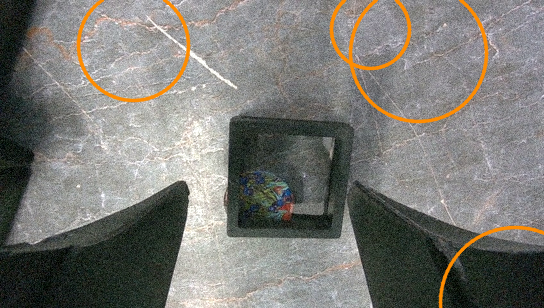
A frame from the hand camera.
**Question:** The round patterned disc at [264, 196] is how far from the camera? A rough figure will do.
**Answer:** 17 centimetres.

